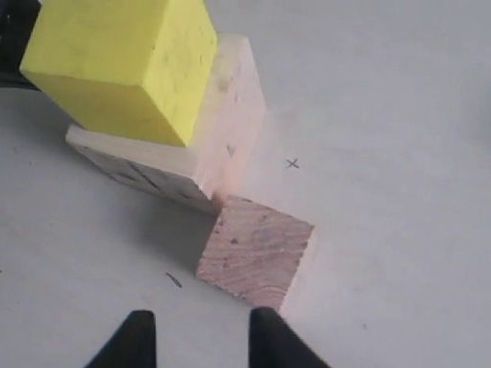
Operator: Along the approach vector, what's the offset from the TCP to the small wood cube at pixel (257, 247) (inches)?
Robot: 4.8 inches along the approach axis.
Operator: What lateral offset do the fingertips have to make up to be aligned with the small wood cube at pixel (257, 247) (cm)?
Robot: That's 3.1 centimeters to the right.
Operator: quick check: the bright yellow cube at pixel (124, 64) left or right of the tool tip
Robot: Left, judging by the image.
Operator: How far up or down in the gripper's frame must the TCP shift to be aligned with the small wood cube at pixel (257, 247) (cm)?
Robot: The up/down move of the end effector in its own frame that lines it up with the small wood cube at pixel (257, 247) is 3.0 centimeters down.
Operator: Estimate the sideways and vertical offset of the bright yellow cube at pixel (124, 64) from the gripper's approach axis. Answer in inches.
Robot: It's 1.1 inches to the left and 2.5 inches up.
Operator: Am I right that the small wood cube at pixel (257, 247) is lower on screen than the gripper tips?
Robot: No.
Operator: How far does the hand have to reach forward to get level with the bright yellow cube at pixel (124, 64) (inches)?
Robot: Estimated 3.7 inches.
